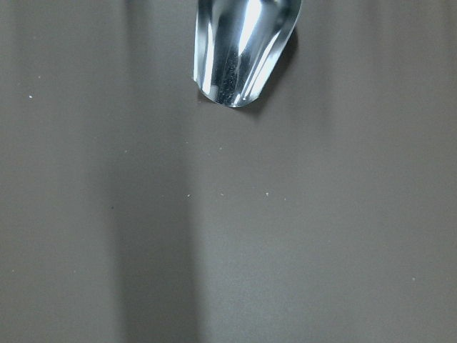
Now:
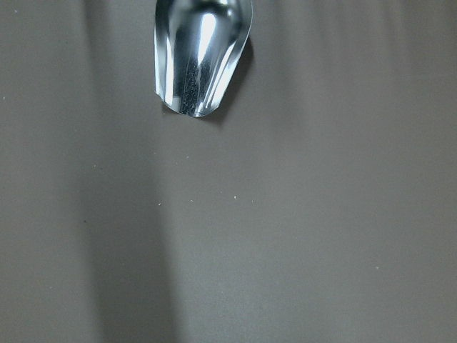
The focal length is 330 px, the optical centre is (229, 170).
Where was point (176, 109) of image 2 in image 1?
[213, 98]
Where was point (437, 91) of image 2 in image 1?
out of view
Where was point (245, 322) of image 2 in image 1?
[268, 323]
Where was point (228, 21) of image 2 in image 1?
[275, 7]
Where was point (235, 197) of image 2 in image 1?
[267, 194]
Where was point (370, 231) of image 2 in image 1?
[407, 239]
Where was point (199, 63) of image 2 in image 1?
[240, 50]
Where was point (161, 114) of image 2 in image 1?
[196, 103]
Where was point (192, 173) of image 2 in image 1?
[224, 166]
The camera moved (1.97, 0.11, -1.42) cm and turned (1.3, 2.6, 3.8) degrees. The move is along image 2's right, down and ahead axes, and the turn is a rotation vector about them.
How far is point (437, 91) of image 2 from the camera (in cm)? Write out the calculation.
In image 1: out of view, so can't triangulate
Depth ≈ 37.2 cm
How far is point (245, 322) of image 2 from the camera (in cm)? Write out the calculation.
In image 1: (268, 323)
Lens distortion: small
Without the rotation = (268, 323) rotated by (-1.3, -2.6, -3.8) degrees = (264, 329)
Shift in x = 264 − 245 = 19 px
Pixels from centre = 264 − 229 = 35 px
Depth = (focal length × move right − pixels from centre × move ahead) / shift = (330 × 1.97 − 35 × (-1.42)) / 19 = (650.1 − (-49.7)) / 19 = 699.8 / 19 = 36.8 cm
